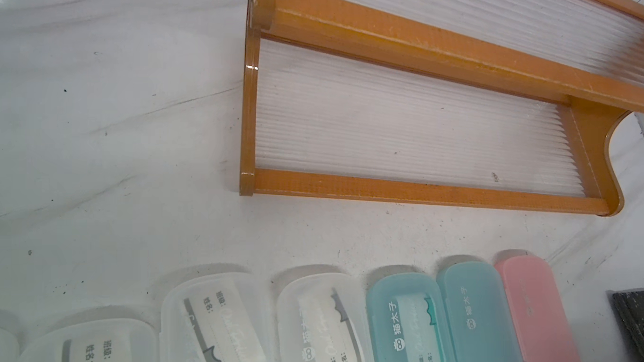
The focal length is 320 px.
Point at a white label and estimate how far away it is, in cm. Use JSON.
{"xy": [327, 333], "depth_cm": 27.1}
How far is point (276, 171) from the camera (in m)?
0.284
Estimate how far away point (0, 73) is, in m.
0.249
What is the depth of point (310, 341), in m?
0.265
